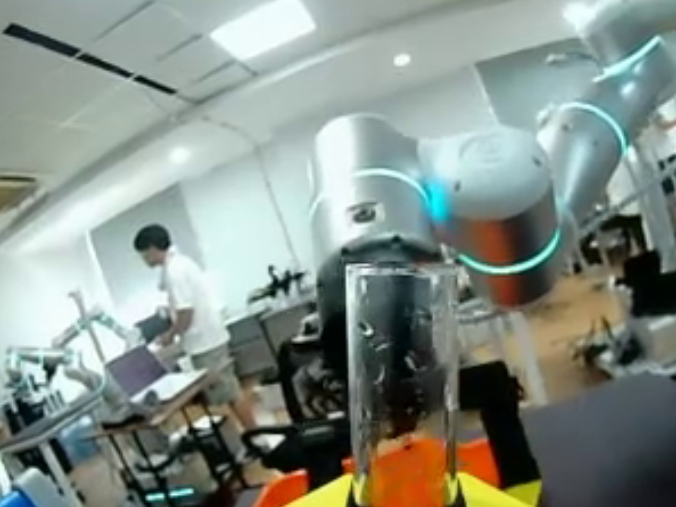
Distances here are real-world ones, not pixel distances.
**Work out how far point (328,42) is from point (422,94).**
1.76 m.

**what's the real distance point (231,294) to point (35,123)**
3.19 m.

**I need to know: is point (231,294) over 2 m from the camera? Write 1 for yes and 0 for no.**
1

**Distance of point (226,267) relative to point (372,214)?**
5.33 m.

